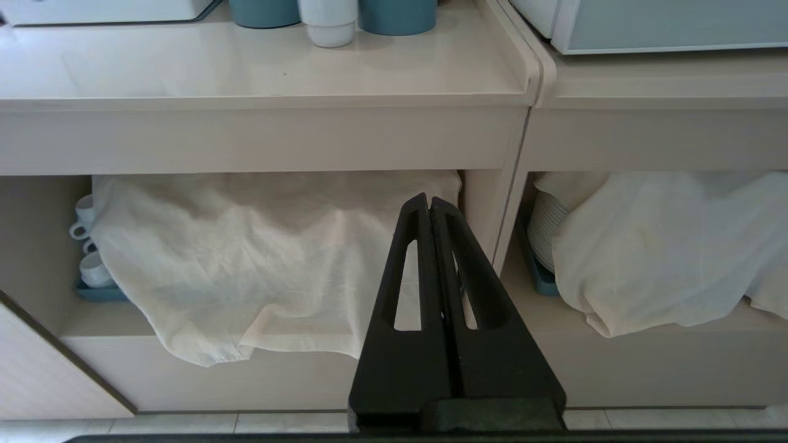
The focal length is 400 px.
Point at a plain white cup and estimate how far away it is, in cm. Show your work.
Pixel: (96, 277)
Opposite edges: (85, 257), (101, 286)
Size in pixels = sqrt((101 - 85)**2 + (286 - 257)**2) = 33 px
True size ~ 6.8 cm
Depth = focal length * true size / size in pixels = 400 * 6.8 / 33 = 82.4 cm
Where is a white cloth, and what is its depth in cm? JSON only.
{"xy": [244, 254], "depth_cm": 73.9}
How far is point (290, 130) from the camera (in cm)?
45.6
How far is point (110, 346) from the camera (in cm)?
79.8
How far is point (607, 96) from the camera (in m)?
0.431
